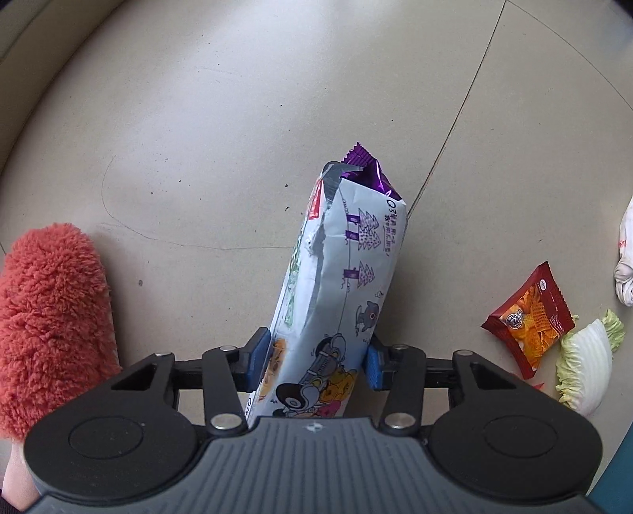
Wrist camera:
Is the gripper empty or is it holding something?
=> The gripper has a packet between its jaws.
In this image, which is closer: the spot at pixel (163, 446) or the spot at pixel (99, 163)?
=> spot at pixel (163, 446)
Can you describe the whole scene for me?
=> A black gripper with blue pads reaches over a pale tiled floor, with a white cartoon-printed packet between its jaws. A fluffy coral-red item is on the left. On the right are a small red packet, something that looks like a piece of cabbage, and part of a white item at the edge.
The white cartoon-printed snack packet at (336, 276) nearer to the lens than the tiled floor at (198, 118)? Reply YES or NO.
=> YES
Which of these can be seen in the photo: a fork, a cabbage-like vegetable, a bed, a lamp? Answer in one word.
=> Cabbage
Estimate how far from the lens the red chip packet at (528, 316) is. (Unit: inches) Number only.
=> 6.0
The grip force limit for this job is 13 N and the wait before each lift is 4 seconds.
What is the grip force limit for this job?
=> The grip force limit is 13 N.
